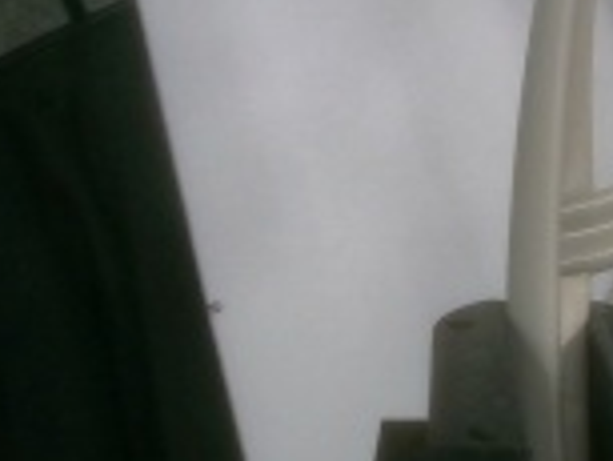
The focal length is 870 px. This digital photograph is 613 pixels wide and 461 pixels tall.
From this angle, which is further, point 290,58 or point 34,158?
point 34,158

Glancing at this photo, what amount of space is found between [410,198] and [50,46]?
27.8cm

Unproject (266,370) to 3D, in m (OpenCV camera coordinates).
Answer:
(-0.009, 0.033, 0.205)

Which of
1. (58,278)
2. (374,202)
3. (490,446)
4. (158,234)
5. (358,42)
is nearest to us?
(490,446)

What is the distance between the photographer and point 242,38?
25.0 cm

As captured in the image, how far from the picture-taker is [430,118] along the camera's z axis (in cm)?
21.6

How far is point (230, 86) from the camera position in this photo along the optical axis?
24.4 cm

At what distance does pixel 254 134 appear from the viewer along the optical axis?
0.770ft

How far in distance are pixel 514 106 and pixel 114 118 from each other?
18.9cm

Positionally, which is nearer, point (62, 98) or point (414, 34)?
point (414, 34)

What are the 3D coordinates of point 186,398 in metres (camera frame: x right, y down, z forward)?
(-0.031, 0.045, 0.237)

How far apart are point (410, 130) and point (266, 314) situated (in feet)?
0.187

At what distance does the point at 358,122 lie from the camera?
22.4cm

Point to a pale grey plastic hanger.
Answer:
(550, 234)

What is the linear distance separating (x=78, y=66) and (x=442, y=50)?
223 millimetres

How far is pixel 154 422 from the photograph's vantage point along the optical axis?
0.256 meters

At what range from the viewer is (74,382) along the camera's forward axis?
0.889 ft

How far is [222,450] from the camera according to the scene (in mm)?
219
